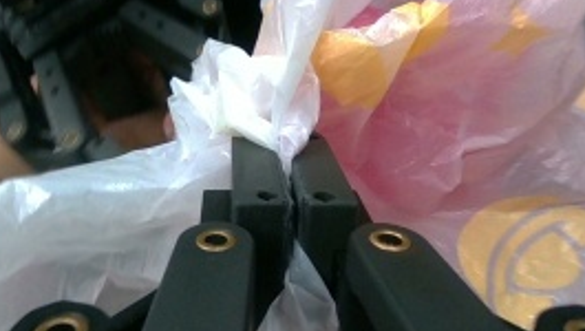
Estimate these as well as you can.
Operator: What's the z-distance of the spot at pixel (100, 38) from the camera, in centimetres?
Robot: roughly 18.5 cm
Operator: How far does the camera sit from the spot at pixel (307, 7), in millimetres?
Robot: roughly 104 mm
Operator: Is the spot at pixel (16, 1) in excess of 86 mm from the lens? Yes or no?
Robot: yes
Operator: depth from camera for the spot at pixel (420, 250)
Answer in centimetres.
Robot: roughly 7.5 cm
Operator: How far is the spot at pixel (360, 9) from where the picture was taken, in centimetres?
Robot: roughly 14.0 cm
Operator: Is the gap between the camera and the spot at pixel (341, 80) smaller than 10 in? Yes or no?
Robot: yes
